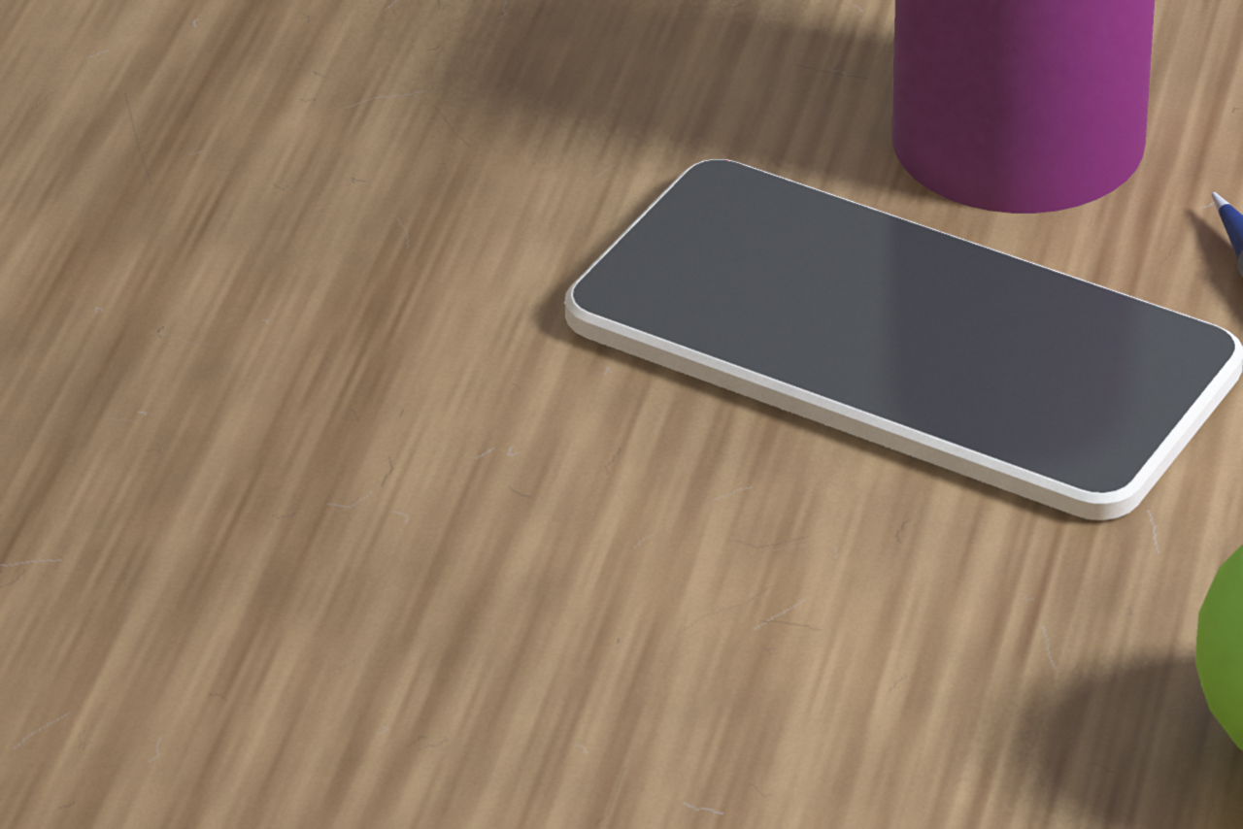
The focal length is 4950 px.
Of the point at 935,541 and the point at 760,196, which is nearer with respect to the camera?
the point at 935,541

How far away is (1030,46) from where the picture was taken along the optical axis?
1.219 meters

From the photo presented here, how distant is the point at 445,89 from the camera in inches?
51.06

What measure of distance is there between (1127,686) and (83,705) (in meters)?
0.235

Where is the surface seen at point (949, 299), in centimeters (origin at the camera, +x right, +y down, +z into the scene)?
(8.0, -2.8, 121.1)

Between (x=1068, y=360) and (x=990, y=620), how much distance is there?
88 mm

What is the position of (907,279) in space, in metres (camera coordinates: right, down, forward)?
(0.070, -0.033, 1.218)

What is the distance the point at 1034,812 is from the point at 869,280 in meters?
0.183

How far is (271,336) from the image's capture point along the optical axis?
121.7 centimetres

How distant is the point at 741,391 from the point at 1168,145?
15.1 cm

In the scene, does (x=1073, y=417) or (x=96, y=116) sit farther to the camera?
(x=96, y=116)

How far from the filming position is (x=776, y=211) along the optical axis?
4.068 ft

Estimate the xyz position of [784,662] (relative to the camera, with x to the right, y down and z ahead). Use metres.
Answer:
(0.037, 0.056, 1.122)

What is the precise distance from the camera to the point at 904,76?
1250mm

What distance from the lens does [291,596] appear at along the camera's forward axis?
114.2 cm

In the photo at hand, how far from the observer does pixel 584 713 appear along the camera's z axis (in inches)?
43.68

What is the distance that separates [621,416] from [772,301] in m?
0.051

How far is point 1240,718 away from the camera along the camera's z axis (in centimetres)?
106.7

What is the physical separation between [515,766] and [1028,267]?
20.9cm

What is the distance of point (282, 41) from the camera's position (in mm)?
1315

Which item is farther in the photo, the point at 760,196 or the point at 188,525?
the point at 760,196
